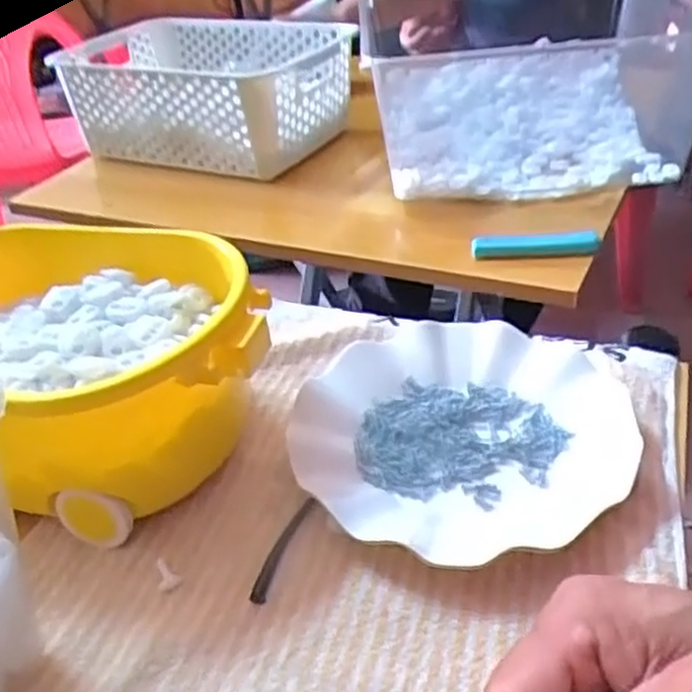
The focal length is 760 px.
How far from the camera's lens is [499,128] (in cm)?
79.6

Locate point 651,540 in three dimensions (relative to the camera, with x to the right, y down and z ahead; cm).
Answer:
(14.6, 9.3, 36.7)

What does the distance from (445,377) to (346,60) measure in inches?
19.59

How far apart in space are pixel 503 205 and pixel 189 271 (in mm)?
340

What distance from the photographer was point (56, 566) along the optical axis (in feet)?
1.25

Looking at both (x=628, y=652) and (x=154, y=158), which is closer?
(x=628, y=652)

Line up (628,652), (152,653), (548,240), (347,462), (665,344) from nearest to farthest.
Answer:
(628,652), (152,653), (347,462), (548,240), (665,344)

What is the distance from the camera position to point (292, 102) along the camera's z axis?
746 millimetres

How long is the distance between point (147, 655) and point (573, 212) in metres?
0.52

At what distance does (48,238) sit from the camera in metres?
0.47

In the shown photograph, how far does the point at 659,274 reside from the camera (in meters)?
1.36

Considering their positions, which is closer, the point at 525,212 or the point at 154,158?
the point at 525,212

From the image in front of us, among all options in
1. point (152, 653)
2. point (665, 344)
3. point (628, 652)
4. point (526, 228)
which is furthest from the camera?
point (665, 344)

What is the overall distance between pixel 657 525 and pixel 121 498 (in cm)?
26.3

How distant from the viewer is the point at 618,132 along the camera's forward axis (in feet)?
2.52

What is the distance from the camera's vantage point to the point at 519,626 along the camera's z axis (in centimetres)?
33.5

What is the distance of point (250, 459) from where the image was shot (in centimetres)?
42.8

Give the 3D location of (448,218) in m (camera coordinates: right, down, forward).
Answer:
(0.092, -0.114, 0.680)

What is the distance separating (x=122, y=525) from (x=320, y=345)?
19.4 centimetres

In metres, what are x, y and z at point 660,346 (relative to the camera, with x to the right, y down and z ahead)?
(0.559, 0.000, 1.356)

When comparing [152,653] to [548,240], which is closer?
[152,653]

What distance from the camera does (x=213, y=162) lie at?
0.80 meters

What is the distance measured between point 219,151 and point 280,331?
12.61 inches
